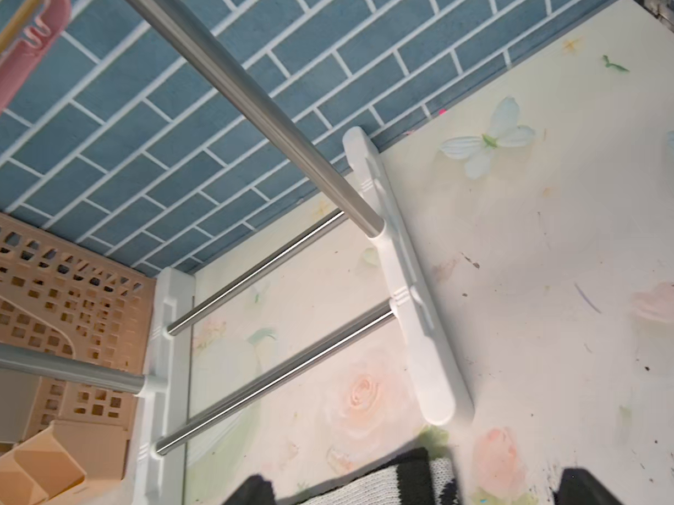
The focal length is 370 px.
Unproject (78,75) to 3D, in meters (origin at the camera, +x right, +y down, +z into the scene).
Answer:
(-0.277, -0.181, 0.486)

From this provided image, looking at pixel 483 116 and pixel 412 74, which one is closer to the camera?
pixel 483 116

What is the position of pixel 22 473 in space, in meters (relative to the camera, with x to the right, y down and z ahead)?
(-0.431, 0.292, 0.598)

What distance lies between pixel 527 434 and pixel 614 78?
0.359 m

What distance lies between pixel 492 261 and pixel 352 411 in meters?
0.203

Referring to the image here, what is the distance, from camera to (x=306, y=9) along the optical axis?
437mm

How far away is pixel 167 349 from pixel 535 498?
1.611ft

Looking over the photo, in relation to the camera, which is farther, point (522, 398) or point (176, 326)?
point (176, 326)

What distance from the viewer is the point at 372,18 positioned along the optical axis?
17.49 inches

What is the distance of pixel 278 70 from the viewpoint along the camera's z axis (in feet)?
1.589

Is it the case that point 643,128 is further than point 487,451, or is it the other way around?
point 643,128

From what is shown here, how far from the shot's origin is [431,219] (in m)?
0.426

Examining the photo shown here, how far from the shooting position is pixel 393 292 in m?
0.356

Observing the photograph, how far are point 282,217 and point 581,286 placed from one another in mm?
433

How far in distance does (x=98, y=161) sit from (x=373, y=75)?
37.4cm

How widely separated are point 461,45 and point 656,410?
17.23 inches

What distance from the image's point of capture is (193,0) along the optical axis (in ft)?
1.418

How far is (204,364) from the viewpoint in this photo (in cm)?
55.5

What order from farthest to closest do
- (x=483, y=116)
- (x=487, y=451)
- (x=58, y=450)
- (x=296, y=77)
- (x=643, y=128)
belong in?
(x=58, y=450) → (x=296, y=77) → (x=483, y=116) → (x=643, y=128) → (x=487, y=451)

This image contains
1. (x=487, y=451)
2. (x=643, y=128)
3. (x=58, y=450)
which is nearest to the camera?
(x=487, y=451)

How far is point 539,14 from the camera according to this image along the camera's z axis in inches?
17.61

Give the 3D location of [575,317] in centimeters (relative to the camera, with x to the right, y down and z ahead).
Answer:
(20.5, 5.2, 28.4)

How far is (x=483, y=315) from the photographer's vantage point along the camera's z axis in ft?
1.101
